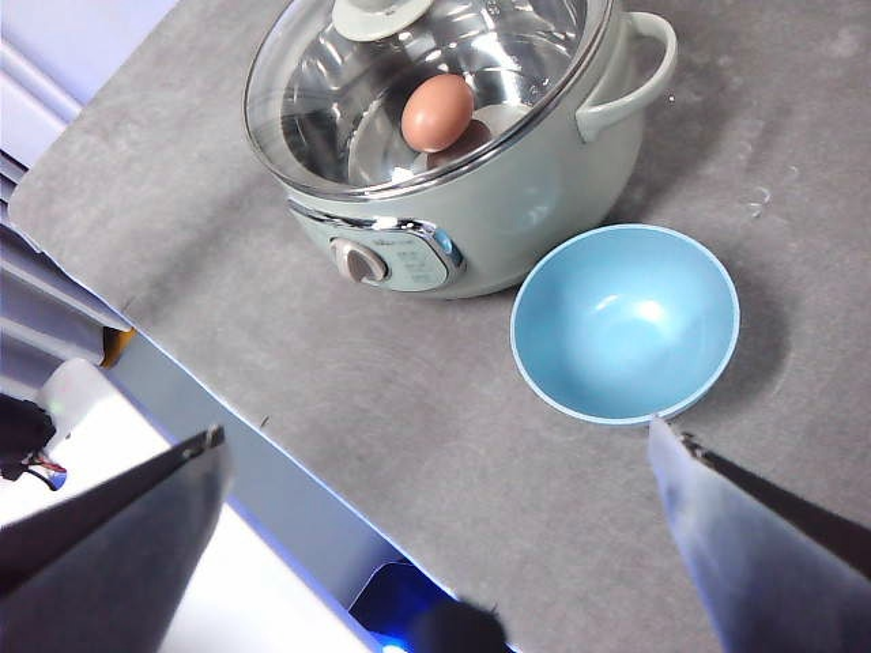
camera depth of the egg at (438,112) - 420mm
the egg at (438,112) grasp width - 58mm
